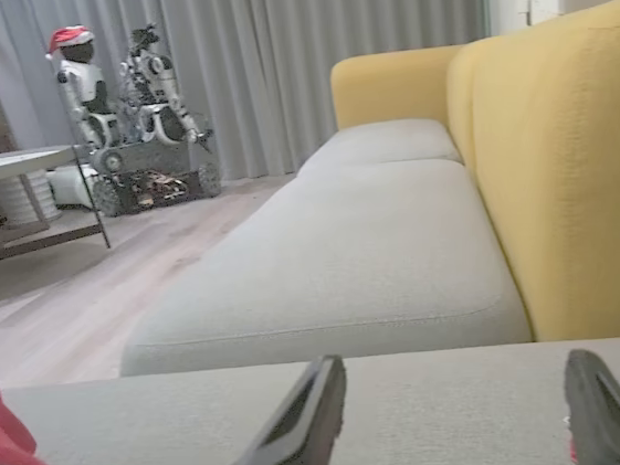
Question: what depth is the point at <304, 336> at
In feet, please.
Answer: The point at <304, 336> sits about 2.4 ft away.

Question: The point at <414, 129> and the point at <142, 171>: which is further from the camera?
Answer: The point at <142, 171> sits farther back.

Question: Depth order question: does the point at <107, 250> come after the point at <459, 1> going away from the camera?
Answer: No

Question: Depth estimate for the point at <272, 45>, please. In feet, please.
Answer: About 12.9 ft from the camera.

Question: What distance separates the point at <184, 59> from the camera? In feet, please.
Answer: Close to 13.3 ft.

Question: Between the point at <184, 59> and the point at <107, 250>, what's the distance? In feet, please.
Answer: It's about 5.8 ft.

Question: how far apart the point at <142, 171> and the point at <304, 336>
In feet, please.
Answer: It's about 10.1 ft.

